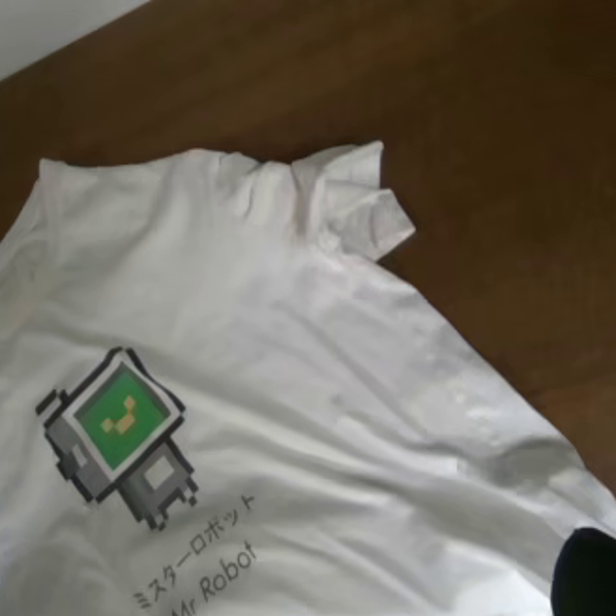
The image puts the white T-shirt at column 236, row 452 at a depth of 44.5 cm.
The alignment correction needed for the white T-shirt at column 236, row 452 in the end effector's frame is 2.8 cm to the left and 19.2 cm down.
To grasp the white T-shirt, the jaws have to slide left.
